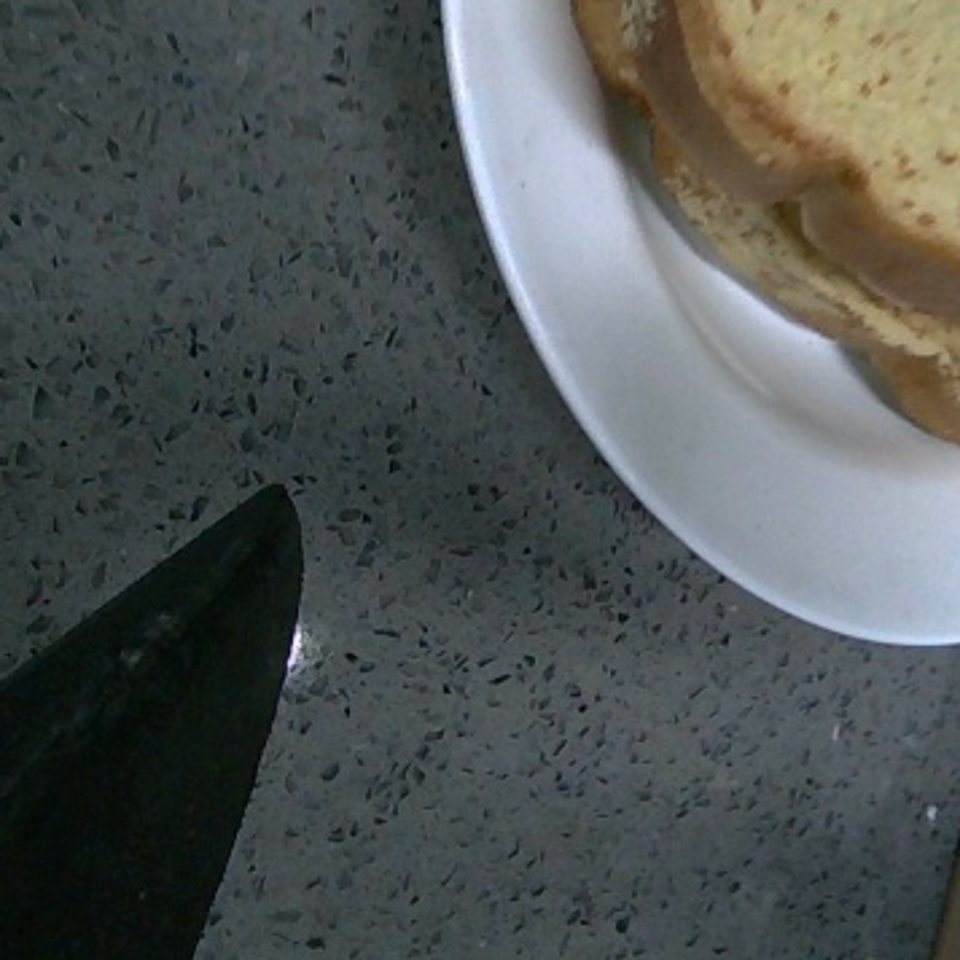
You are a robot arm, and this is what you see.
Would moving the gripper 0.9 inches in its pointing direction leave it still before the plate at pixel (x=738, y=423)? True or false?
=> true
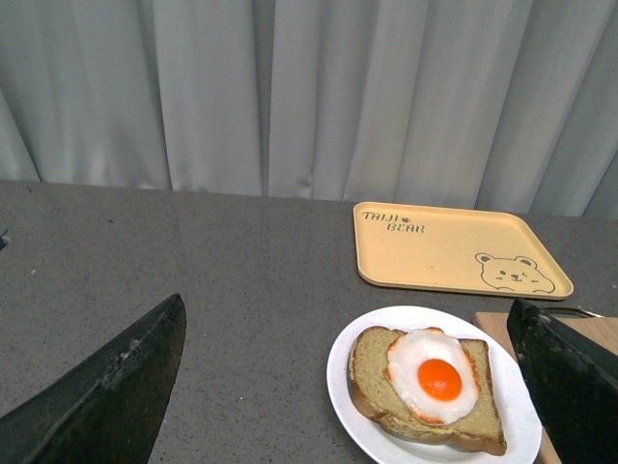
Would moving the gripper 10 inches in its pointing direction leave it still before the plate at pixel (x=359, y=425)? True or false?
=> false
